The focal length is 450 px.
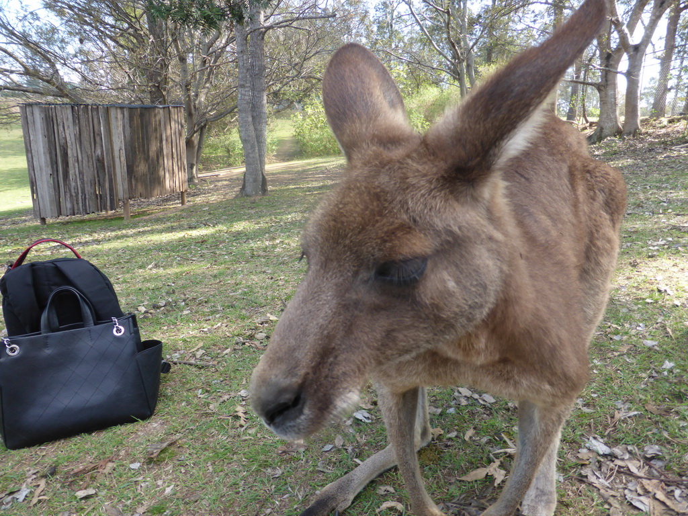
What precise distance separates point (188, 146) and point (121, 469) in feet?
48.6

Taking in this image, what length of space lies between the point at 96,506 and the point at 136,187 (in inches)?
347

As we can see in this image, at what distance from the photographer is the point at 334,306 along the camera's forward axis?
137cm

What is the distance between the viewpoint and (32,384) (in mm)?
2564

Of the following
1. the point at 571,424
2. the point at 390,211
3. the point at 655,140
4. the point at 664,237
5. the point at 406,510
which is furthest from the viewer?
the point at 655,140

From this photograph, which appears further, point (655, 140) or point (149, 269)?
point (655, 140)

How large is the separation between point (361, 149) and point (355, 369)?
0.83 metres

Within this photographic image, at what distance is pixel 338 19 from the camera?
14.9m

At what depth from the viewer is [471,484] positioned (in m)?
2.27

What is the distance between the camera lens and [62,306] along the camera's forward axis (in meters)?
2.92

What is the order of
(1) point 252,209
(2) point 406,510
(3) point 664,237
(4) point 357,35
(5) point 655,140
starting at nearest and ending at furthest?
(2) point 406,510, (3) point 664,237, (1) point 252,209, (5) point 655,140, (4) point 357,35

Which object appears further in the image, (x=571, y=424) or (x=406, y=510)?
(x=571, y=424)

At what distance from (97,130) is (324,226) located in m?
9.48

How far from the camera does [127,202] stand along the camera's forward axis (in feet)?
32.6

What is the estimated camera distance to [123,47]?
12.0 meters

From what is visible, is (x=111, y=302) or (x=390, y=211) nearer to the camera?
(x=390, y=211)

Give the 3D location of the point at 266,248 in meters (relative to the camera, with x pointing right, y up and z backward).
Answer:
(-1.11, 0.14, -6.50)

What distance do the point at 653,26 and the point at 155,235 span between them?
42.6ft

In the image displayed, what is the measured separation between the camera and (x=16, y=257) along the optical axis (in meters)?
6.86

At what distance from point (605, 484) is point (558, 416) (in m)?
0.69

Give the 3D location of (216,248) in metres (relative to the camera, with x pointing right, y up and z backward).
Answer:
(-1.91, 0.14, -6.80)

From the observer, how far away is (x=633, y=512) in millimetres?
2027

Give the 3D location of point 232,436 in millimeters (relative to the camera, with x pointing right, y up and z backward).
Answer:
(-665, -1066, -2715)
